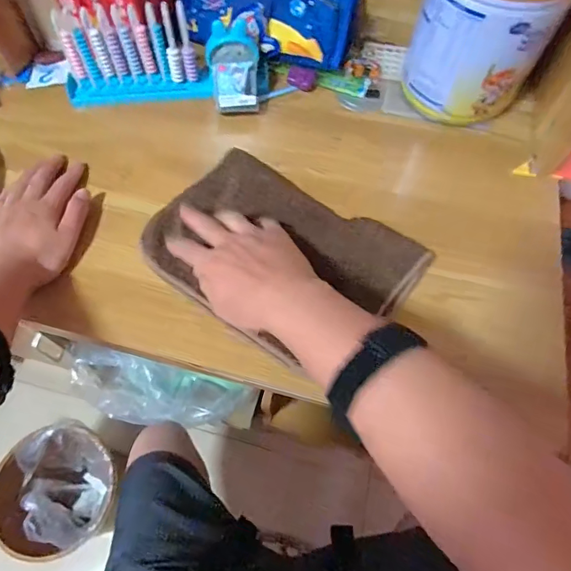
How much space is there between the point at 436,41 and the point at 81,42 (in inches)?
15.02

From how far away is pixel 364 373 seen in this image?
0.860 ft

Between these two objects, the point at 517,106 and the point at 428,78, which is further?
the point at 517,106

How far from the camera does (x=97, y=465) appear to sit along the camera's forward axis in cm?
88.9

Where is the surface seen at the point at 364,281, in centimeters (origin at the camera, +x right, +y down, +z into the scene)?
(7.4, -0.4, 41.6)

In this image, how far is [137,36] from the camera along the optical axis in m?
0.473

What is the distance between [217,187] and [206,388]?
43.2 cm

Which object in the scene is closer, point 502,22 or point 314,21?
point 502,22

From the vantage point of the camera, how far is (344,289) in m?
0.415

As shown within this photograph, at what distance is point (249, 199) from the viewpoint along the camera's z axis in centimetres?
45.2

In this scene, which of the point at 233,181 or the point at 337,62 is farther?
the point at 337,62

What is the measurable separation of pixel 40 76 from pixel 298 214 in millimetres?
388

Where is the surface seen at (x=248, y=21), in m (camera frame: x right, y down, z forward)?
(-0.043, -0.301, 0.490)

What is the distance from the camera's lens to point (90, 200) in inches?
17.38

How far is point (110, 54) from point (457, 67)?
378 millimetres

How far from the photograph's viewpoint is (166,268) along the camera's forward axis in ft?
1.372

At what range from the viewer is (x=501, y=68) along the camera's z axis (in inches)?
17.25

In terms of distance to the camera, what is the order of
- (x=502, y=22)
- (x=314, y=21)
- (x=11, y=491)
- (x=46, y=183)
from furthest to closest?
(x=11, y=491), (x=314, y=21), (x=46, y=183), (x=502, y=22)

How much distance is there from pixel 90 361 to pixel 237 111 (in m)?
0.551

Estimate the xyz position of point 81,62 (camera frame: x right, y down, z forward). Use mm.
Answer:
(-236, -257, 485)

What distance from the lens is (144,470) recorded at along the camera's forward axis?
609mm

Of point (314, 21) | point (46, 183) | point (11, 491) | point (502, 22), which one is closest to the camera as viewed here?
point (502, 22)

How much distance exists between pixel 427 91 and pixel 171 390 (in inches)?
23.43
